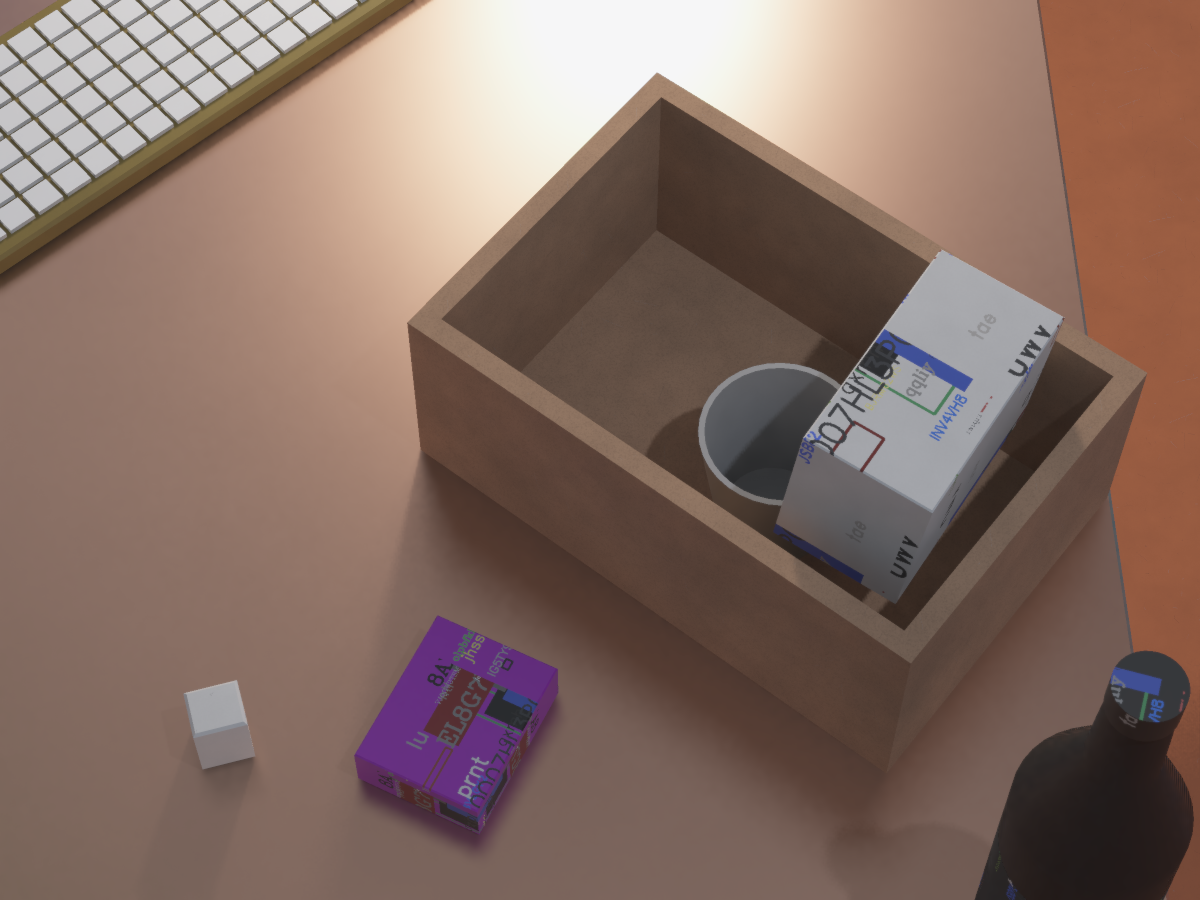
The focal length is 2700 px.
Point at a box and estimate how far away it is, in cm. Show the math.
Pixel: (457, 724)
Edges: (412, 802), (500, 644)
Size in pixels = √((500 − 412)² + (802 − 644)²) = 181 px
Actual size ≈ 8.9 cm
Depth = focal length × actual size / size in pixels = 2700 × 8.9 / 181 = 132.8 cm
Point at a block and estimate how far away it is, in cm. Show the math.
Pixel: (219, 724)
Edges: (192, 731), (245, 718)
Size in pixels = √((245 − 192)² + (731 − 718)²) = 55 px
Actual size ≈ 2.6 cm
Depth = focal length × actual size / size in pixels = 2700 × 2.6 / 55 = 127.6 cm
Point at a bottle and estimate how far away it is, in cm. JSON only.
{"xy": [1100, 799], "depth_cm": 106.9}
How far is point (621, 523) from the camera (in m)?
1.32
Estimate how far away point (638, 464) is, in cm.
127.9
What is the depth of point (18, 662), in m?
1.36
